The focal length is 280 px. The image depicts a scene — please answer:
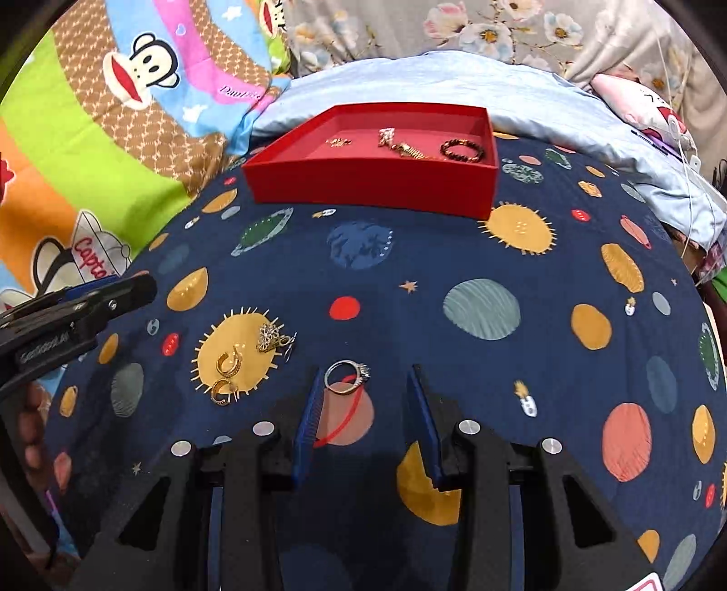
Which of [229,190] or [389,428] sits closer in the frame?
[389,428]

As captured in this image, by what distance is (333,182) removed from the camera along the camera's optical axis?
231 millimetres

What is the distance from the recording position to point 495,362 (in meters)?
0.142

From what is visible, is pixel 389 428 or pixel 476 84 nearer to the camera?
pixel 389 428

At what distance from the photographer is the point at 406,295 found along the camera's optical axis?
0.178 meters

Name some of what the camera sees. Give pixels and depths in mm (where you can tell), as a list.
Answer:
- silver ring (346, 376)
- red tray (373, 187): 222 mm

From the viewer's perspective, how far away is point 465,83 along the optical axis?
503 mm

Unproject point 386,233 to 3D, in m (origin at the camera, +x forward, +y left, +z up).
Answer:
(0.213, -0.017, 0.056)

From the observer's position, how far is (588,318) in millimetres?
145

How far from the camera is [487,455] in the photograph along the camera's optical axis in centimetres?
6.3

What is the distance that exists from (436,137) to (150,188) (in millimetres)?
417

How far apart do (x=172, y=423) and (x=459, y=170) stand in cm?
26.7

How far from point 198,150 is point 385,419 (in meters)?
0.494

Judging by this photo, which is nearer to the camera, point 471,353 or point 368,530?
point 368,530

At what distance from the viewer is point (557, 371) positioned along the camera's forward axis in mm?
131

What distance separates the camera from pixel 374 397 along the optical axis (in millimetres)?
141

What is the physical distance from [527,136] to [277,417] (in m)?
0.495

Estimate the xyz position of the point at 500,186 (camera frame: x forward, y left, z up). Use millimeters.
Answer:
(245, -139, 122)
